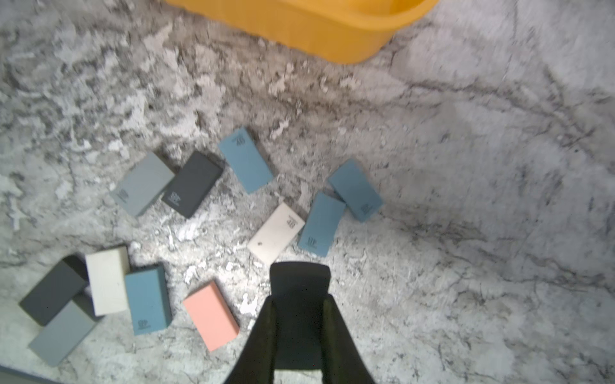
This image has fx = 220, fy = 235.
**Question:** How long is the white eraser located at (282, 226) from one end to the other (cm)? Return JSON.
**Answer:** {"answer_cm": 4.4}

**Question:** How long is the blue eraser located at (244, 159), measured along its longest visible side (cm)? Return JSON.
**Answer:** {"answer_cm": 4.5}

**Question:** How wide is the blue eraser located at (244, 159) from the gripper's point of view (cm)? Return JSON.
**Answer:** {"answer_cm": 2.4}

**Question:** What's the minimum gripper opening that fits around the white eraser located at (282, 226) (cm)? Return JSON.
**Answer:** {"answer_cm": 2.5}

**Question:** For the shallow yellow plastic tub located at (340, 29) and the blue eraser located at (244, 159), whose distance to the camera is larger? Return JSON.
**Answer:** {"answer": "blue eraser"}

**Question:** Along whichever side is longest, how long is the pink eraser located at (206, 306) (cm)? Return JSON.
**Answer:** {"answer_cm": 4.5}

